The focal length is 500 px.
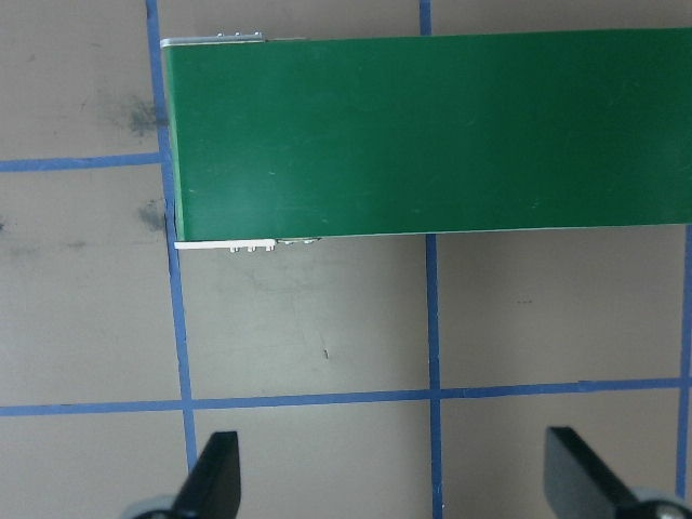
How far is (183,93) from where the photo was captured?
1.254 ft

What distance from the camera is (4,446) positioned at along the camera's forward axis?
0.491m

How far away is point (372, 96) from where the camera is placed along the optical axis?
38.4 cm

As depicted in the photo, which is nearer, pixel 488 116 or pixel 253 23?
pixel 488 116

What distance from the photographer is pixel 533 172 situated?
39.0cm

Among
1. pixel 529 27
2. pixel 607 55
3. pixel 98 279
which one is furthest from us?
pixel 98 279

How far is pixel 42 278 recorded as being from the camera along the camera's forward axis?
471 mm

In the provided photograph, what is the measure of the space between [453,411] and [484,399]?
32 millimetres

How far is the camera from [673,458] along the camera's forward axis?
19.15 inches

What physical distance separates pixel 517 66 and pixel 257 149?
210mm

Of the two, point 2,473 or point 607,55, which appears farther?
point 2,473

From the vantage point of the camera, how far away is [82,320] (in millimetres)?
475

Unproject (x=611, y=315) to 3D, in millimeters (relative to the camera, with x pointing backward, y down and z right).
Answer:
(-470, 55, 244)

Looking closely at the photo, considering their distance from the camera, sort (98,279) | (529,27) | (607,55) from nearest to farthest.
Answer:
(607,55), (529,27), (98,279)

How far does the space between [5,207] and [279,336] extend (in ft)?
0.924

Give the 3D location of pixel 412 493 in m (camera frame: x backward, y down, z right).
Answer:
(-0.494, 0.235, 0.060)

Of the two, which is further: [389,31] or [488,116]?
[389,31]

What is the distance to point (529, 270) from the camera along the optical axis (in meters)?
0.466

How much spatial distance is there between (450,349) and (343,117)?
0.781ft

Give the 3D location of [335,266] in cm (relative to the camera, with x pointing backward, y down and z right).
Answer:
(-46.7, 0.9, -1.5)

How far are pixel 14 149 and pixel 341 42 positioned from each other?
318mm

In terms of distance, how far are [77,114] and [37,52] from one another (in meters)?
0.064

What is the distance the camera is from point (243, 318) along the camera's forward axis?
474 millimetres
